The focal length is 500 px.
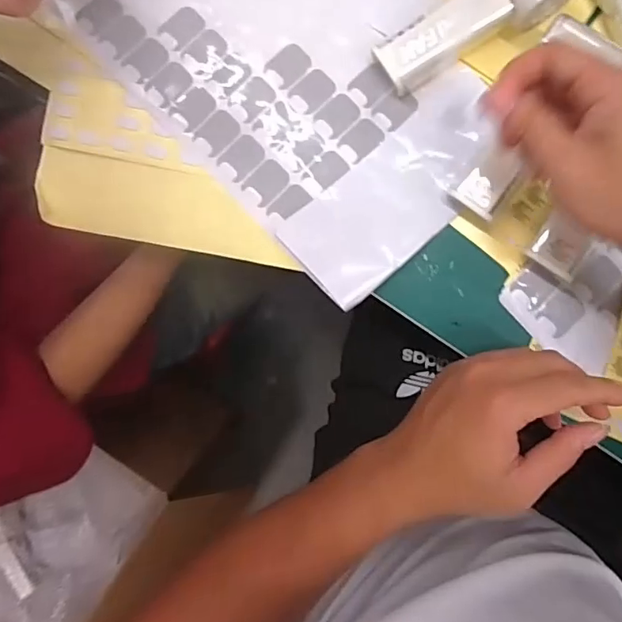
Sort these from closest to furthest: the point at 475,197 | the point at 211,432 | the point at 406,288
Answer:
the point at 475,197, the point at 406,288, the point at 211,432

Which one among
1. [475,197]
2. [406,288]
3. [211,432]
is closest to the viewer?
[475,197]

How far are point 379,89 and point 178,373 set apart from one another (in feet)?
1.931

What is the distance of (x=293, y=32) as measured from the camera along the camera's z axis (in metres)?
0.360

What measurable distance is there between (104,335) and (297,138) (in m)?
0.233

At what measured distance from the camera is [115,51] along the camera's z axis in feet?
1.251

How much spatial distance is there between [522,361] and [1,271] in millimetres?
423

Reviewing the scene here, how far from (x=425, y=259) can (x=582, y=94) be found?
0.168m

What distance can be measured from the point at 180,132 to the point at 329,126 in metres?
0.112

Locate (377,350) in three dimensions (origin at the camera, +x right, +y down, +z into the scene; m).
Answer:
(0.076, 0.036, 0.541)

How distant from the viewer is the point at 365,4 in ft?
1.158

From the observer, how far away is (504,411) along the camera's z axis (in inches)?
10.60

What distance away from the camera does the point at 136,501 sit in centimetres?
82.1

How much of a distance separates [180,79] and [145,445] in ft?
1.821

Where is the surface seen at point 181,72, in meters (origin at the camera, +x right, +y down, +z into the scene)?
(-0.096, -0.184, 0.375)

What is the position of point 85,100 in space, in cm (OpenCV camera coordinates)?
(-16.9, -16.5, 39.2)

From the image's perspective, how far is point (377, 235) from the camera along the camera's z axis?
36.3 centimetres

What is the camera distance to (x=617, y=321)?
0.338 meters

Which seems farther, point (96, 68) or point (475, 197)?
point (96, 68)

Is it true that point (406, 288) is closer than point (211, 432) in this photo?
Yes

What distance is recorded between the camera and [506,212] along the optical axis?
1.129 ft

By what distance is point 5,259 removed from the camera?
0.472 m
